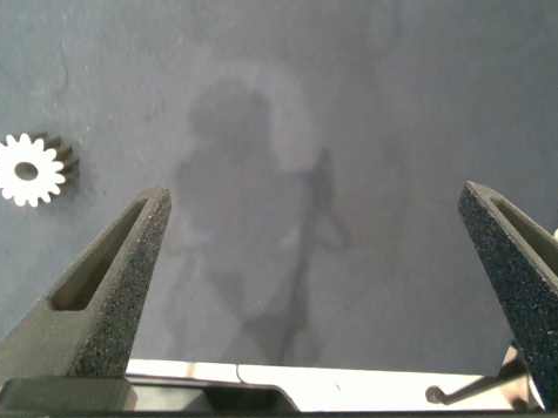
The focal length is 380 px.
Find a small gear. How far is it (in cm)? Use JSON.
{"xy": [33, 164], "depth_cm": 27.6}
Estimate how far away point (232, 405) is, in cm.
42.7
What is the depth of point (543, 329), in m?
0.083
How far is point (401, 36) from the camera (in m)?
0.300
